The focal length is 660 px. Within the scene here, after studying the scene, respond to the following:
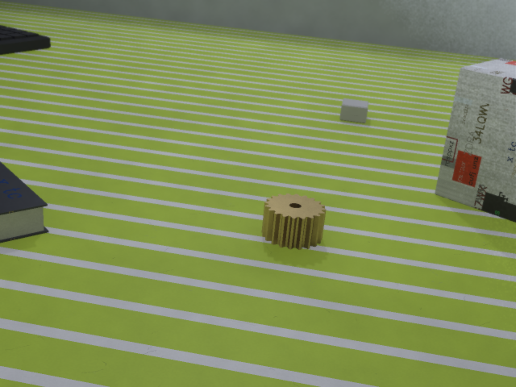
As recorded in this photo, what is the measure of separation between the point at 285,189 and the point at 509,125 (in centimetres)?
14.8

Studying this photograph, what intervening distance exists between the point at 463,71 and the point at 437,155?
129mm

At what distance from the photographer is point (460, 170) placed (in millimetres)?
443

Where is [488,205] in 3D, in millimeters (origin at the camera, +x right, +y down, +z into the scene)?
(152, 8, 436)

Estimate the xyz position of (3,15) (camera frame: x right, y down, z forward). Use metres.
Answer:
(-0.382, -0.267, 0.992)

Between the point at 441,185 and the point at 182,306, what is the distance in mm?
229

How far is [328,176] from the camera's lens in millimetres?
477

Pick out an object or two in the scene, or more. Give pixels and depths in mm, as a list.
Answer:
- block [354, 110]: 610 mm

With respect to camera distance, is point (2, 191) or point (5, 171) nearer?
point (2, 191)

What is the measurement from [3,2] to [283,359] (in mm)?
1032

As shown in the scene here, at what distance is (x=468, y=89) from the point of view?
426 millimetres

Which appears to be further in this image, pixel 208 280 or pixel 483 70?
pixel 483 70

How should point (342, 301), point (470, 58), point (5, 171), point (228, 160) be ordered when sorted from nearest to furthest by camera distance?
1. point (342, 301)
2. point (5, 171)
3. point (228, 160)
4. point (470, 58)

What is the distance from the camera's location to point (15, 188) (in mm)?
369

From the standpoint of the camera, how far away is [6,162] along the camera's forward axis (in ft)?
1.47

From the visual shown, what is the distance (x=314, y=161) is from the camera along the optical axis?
50.3cm

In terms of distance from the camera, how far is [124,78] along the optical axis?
0.69 m

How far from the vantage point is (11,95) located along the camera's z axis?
59.9 centimetres
